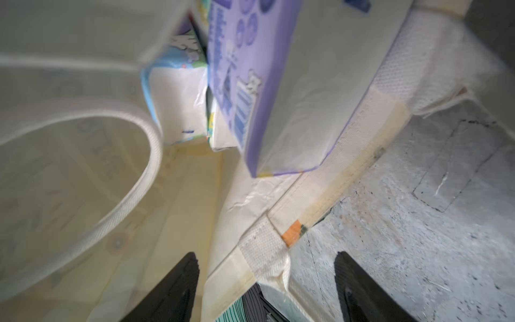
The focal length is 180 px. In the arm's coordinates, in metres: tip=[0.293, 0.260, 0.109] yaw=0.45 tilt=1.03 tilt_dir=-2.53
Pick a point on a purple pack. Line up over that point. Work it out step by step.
Purple pack: pixel (278, 83)
Going straight down, the gripper lands at: (383, 186)
Error right in the picture ≈ -0.022 m
Error up in the picture ≈ 0.077 m
Picture right, in the arm's axes = (cos(yaw), sin(yaw)) = (cos(0.45), sin(0.45)) = (0.900, 0.435)
Picture up, in the arm's axes = (-sin(yaw), cos(yaw)) = (-0.435, 0.900)
Move = error right · picture right + error up · picture up = -0.022 · (0.900, 0.435) + 0.077 · (-0.435, 0.900) = (-0.053, 0.060) m
New position = tip + move = (0.293, 0.260) + (-0.053, 0.060) = (0.240, 0.320) m
Distance to move = √((-0.053)² + 0.060²) = 0.080 m
Lined up before the move (within 0.02 m)? 0.080 ≥ 0.02, so no
